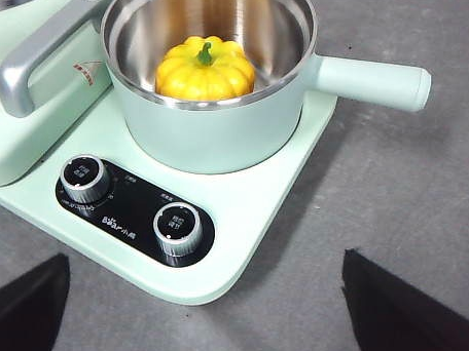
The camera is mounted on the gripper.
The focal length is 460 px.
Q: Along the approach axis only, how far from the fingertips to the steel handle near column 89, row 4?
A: Around 29.5 cm
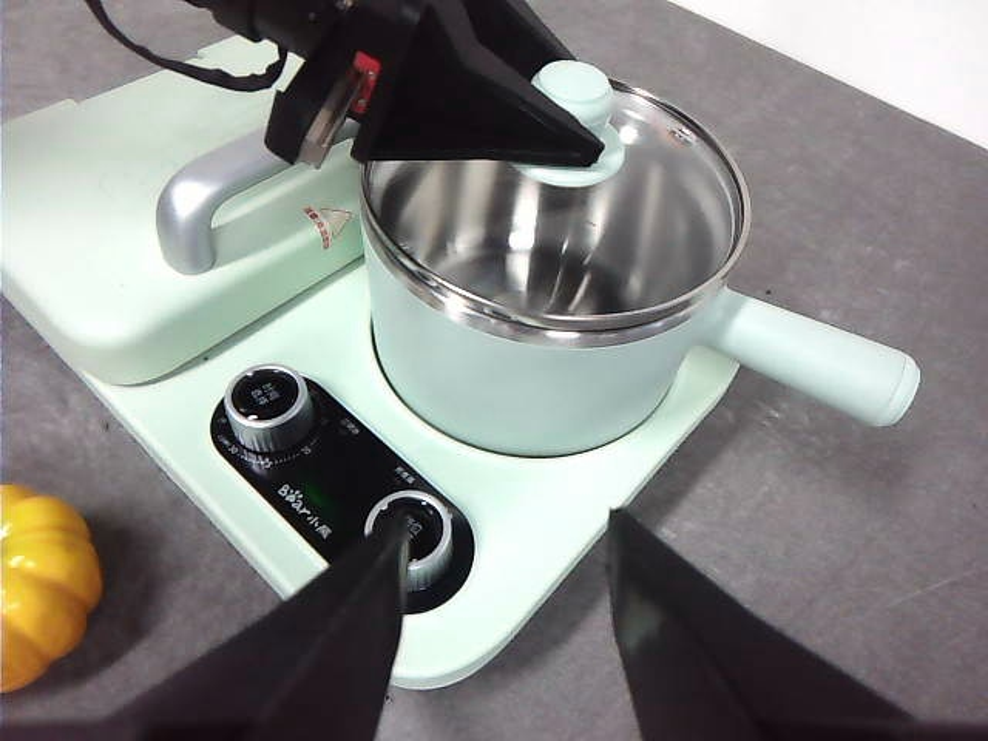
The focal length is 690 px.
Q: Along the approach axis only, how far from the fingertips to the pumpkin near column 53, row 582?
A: Around 11.5 cm
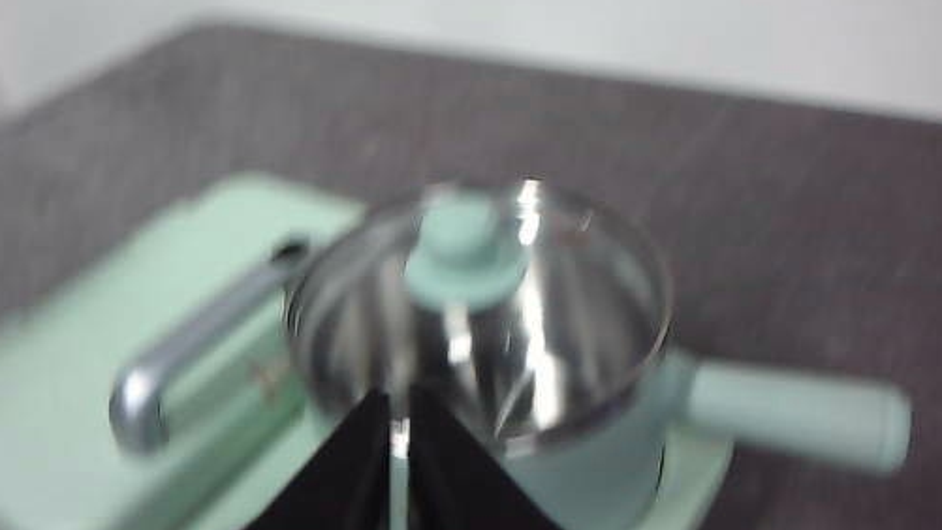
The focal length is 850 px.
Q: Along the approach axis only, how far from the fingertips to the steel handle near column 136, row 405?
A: Around 20.8 cm
